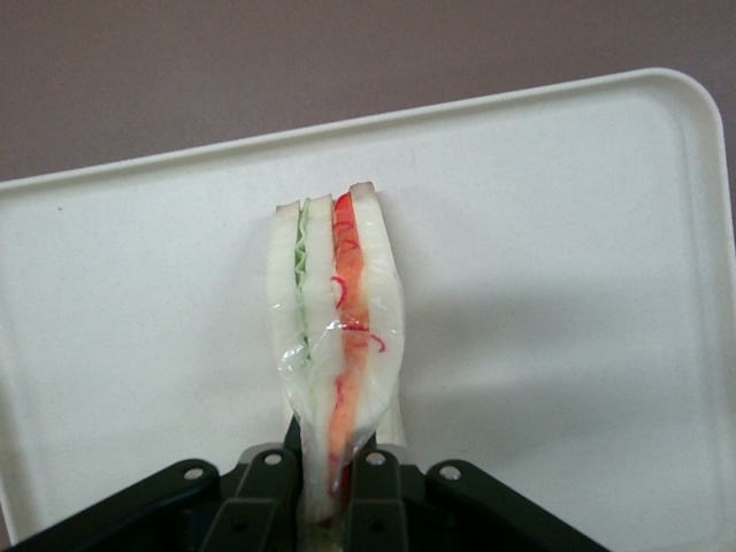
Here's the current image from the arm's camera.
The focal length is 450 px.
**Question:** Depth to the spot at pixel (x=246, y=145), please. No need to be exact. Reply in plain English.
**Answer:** Looks like 0.22 m.

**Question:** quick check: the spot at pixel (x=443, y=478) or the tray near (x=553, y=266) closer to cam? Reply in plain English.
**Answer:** The spot at pixel (x=443, y=478), I think.

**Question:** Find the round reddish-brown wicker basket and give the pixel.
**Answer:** I don't see the round reddish-brown wicker basket anywhere in the frame.

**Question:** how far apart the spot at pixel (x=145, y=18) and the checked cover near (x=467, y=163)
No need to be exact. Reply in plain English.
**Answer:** No checked cover in view, so I can't say.

